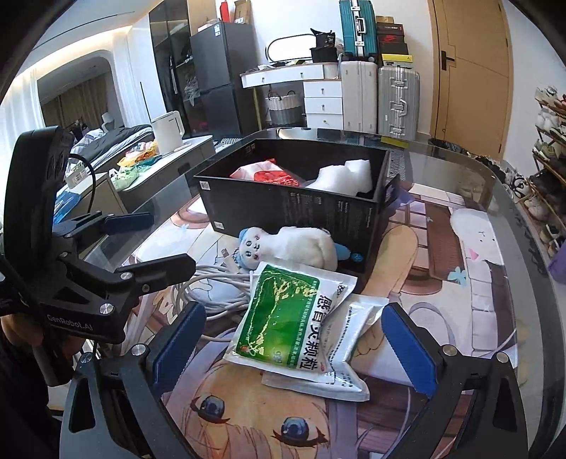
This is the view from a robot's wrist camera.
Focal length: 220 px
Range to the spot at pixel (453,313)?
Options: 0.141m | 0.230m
0.141m
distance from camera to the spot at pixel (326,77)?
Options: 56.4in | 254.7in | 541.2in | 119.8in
56.4in
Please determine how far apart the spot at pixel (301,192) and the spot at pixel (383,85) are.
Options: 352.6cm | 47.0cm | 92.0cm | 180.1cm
180.1cm
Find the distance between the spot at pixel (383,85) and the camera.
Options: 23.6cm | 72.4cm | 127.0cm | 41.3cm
127.0cm
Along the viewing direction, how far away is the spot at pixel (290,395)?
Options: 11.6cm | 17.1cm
11.6cm
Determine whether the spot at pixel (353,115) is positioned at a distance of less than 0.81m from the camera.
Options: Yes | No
No
